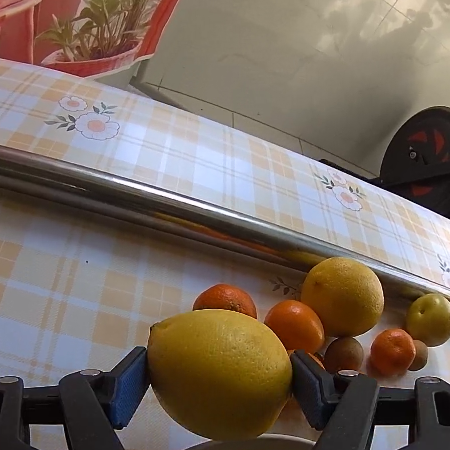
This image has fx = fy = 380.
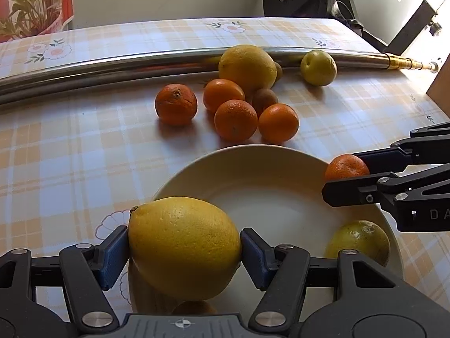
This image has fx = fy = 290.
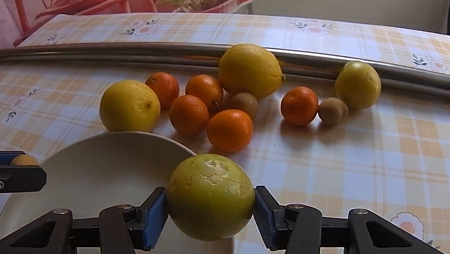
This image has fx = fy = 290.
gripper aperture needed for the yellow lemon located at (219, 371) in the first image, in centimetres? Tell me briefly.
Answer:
That'd be about 5.0cm.
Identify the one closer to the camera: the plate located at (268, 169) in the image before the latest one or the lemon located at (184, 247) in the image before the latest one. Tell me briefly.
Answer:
The lemon sits closer.
